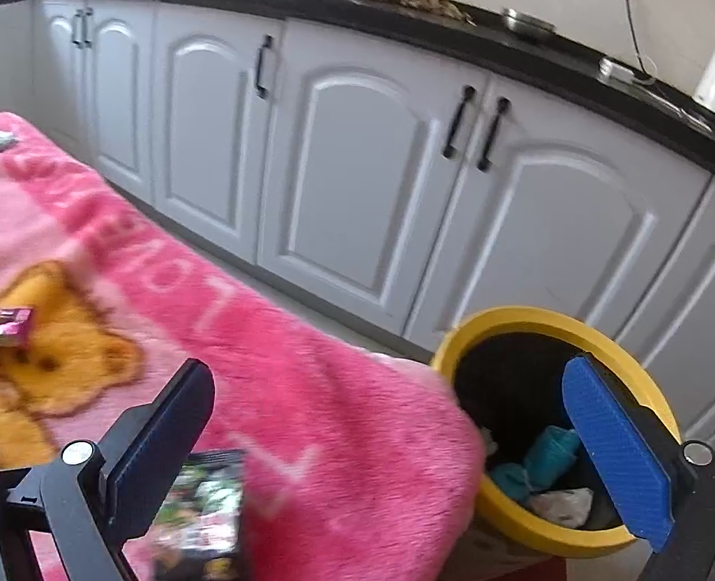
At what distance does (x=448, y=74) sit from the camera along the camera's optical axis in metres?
0.611

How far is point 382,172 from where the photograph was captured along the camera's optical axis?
0.764 m

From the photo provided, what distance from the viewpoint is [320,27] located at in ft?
2.155

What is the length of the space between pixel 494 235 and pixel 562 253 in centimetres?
12.6

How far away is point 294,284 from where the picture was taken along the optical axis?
106.3cm

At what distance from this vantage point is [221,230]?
41.76 inches

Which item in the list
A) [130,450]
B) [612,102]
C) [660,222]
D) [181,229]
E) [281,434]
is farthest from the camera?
[181,229]

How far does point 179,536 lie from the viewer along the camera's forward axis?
165 millimetres

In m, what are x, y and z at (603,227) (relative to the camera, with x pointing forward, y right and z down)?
(0.621, 0.404, -0.097)

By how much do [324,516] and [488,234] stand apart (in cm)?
62.4

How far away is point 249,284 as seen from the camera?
1.120 metres

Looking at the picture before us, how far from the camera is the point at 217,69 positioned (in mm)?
803

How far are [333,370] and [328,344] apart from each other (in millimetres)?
24

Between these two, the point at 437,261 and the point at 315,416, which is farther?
the point at 437,261

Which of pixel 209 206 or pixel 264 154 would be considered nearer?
pixel 264 154

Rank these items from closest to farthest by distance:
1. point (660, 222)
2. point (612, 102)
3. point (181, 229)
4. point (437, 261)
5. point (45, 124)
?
point (612, 102) → point (660, 222) → point (437, 261) → point (181, 229) → point (45, 124)

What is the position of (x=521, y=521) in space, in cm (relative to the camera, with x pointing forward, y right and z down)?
(25.2, 10.9, 16.3)

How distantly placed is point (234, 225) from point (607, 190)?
83.0 cm

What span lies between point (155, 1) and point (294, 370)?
3.266ft

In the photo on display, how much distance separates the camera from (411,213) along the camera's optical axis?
781 millimetres

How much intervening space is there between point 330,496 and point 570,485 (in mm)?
382

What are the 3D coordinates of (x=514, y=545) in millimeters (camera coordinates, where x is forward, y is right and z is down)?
(305, 129, 223)

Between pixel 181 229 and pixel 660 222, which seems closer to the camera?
pixel 660 222
